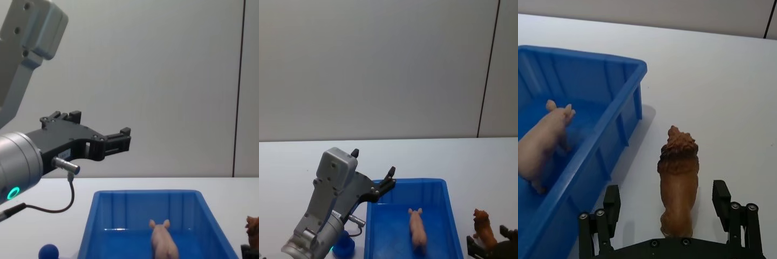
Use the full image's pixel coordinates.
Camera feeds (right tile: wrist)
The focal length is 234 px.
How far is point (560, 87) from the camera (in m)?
0.317
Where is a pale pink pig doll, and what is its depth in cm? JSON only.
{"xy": [539, 145], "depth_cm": 20.9}
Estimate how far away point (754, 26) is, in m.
0.456
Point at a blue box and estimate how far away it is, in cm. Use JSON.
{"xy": [619, 118], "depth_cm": 22.6}
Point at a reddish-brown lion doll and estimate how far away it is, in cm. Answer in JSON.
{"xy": [678, 174], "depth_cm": 17.7}
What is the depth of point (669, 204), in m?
0.169
